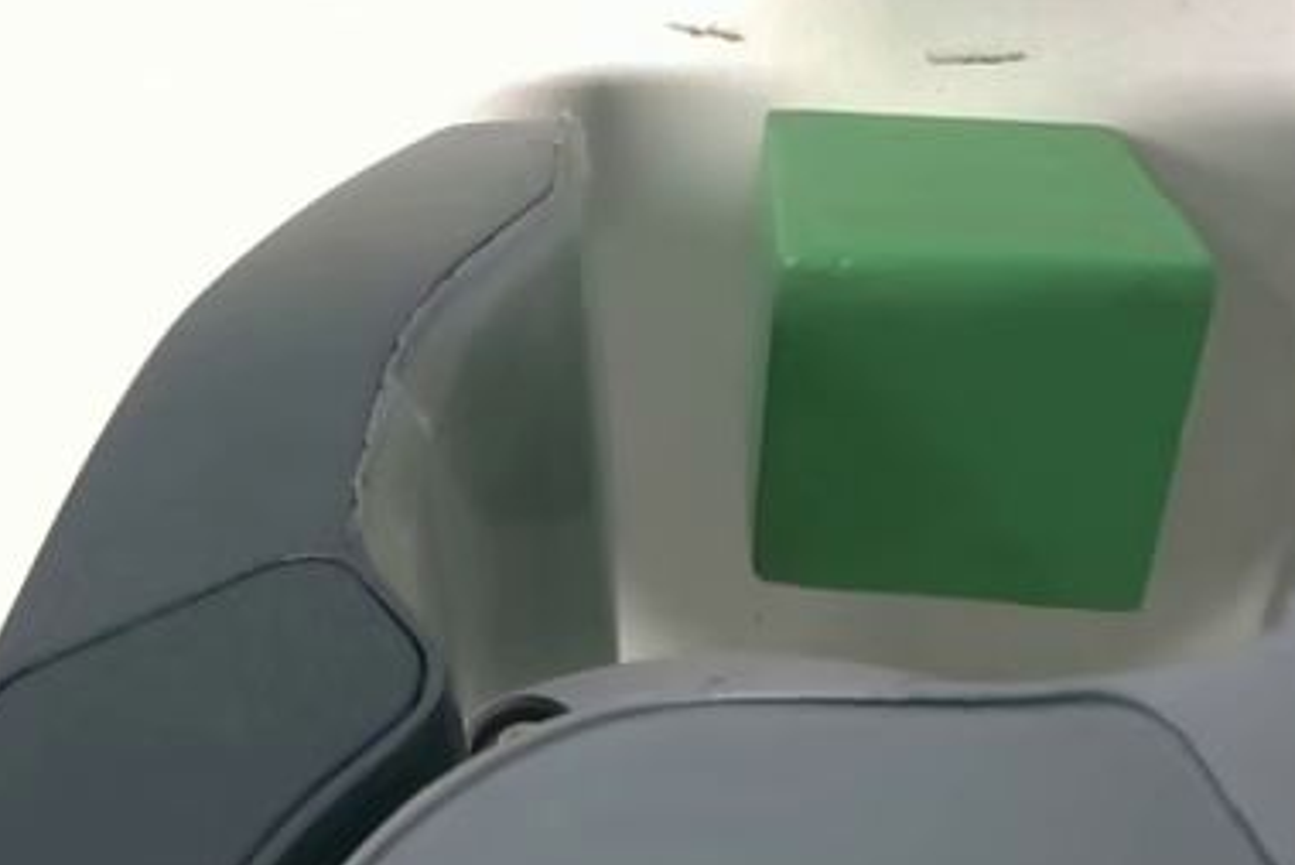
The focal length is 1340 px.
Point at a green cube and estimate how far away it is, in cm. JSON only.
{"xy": [985, 285], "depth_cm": 11.5}
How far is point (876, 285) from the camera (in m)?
0.116
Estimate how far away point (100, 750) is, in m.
0.067
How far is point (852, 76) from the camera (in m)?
0.148
